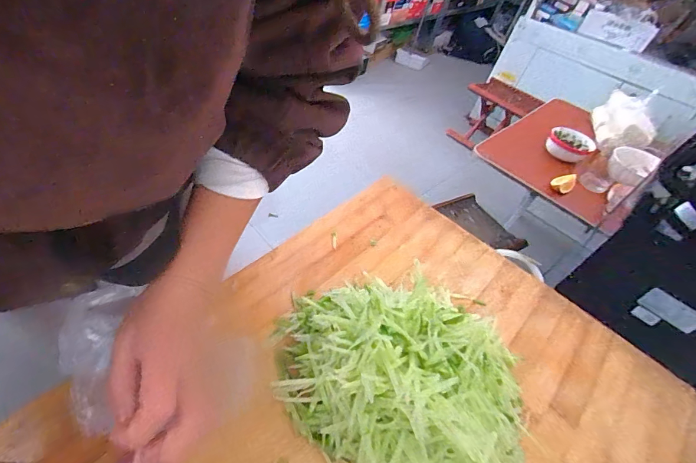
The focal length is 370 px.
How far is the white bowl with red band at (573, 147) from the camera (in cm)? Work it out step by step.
Edges: (544, 145), (595, 145)
Physical size: about 16.0 cm
Size in the image = 595 - 544 = 51 px
Depth = focal length * physical size / size in the image = 370 * 16.0 / 51 = 116.1 cm
